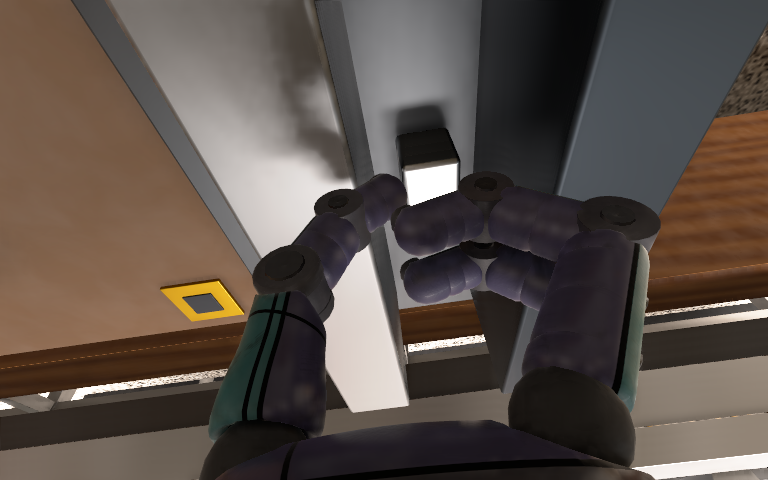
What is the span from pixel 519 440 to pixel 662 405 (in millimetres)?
725

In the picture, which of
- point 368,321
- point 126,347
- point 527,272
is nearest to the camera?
point 527,272

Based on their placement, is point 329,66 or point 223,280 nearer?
point 329,66

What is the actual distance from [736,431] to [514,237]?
710mm

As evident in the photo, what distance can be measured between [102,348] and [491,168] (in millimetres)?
828

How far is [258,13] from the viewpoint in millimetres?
70

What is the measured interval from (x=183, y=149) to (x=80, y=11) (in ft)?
0.220

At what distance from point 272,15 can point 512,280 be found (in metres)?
0.073

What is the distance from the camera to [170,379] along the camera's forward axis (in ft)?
7.363

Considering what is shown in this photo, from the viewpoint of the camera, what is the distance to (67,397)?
201.0 cm

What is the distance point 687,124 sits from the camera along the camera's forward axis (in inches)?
3.71

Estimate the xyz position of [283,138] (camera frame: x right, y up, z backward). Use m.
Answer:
(-0.026, 0.026, -0.089)

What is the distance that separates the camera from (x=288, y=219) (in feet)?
0.355

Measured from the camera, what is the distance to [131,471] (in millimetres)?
599

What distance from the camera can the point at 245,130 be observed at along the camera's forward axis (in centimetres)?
8.7

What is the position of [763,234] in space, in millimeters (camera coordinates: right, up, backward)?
(713, 10, -650)

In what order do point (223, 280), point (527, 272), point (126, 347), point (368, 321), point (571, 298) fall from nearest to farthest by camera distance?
point (571, 298), point (527, 272), point (368, 321), point (223, 280), point (126, 347)

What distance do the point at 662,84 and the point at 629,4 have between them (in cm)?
2.4

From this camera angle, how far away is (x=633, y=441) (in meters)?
0.035

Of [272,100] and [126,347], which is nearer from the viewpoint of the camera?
[272,100]

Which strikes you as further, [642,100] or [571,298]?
[642,100]

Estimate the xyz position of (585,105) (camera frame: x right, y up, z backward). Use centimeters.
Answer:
(5.1, 3.4, -8.8)

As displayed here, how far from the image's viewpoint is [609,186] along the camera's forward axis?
0.353 feet
